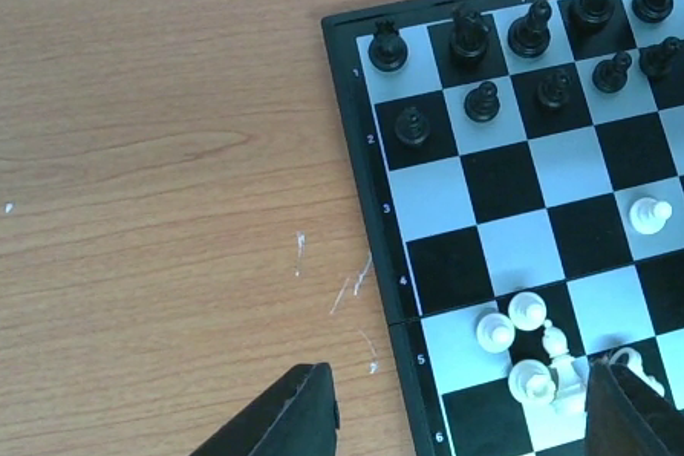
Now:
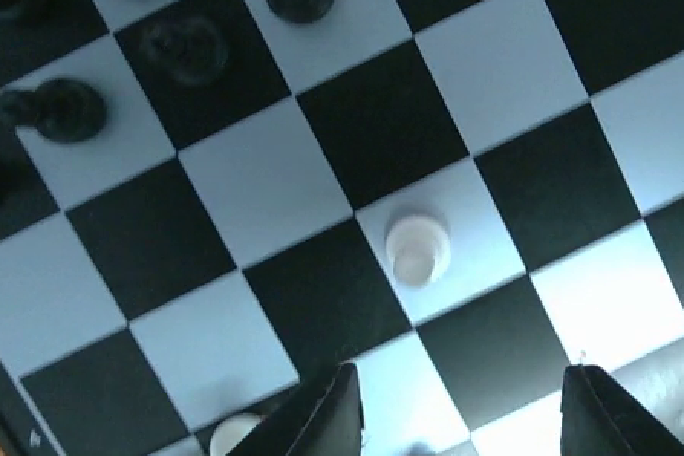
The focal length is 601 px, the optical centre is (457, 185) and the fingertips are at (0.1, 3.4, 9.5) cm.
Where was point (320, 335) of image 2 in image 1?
[581, 256]
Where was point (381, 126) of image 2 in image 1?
[635, 150]
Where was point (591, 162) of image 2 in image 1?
out of view
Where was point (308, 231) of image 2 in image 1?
[587, 196]
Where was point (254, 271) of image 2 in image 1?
[553, 211]
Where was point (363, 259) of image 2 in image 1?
[613, 218]
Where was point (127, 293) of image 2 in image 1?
[481, 208]
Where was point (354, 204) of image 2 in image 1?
[614, 187]
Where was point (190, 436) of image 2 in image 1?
[493, 300]
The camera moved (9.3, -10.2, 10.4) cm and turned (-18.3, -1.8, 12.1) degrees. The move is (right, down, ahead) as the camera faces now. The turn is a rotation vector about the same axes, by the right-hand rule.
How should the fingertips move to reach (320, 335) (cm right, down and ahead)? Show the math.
In image 1: (581, 256)
Lens distortion: small
With the camera's turn undone = (581, 256) rotated by (18.3, 1.8, -12.1) degrees = (595, 32)
Disparity in y = 32 - 335 = -303 px
Pixels from centre = 32 - 185 = -153 px
Depth = (focal length * move down - pixels from centre * move ahead) / disparity = (601 * (-10.2) - (-153) * 10.4) / (-303) = (-6130.2 - (-1591.2)) / (-303) = -4539 / (-303) = 15.0 cm
Right of the camera = (x - centre x) * depth / focal length = (320 - 457) * 15.0 / 601 = -3.4 cm
Down from the camera = (y - centre y) * depth / focal length = (335 - 185) * 15.0 / 601 = 3.7 cm
From the fingertips = (right, down, depth) - fingertips = (-3.4, 3.7, 15.0) - (0.1, 3.4, 9.5) = (-3.5, 0.3, 5.5) cm
Between the fingers? no
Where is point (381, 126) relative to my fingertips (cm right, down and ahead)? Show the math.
In image 1: (635, 150)
Lens distortion: small
With the camera's turn undone = (635, 150) rotated by (18.3, 1.8, -12.1) degrees = (638, -97)
Disparity in x = 638 - 381 = 257 px
Pixels from centre = 638 - 457 = 181 px
Depth = (focal length * move right - pixels from centre * move ahead) / disparity = (601 * 9.3 - 181 * 10.4) / 257 = (5589.3 - 1882.4) / 257 = 3706.9 / 257 = 14.4 cm
Right of the camera = (x - centre x) * depth / focal length = (381 - 457) * 14.4 / 601 = -1.8 cm
Down from the camera = (y - centre y) * depth / focal length = (126 - 185) * 14.4 / 601 = -1.4 cm
From the fingertips = (right, down, depth) - fingertips = (-1.8, -1.4, 14.4) - (0.1, 3.4, 9.5) = (-1.9, -4.8, 4.9) cm
Between the fingers? no
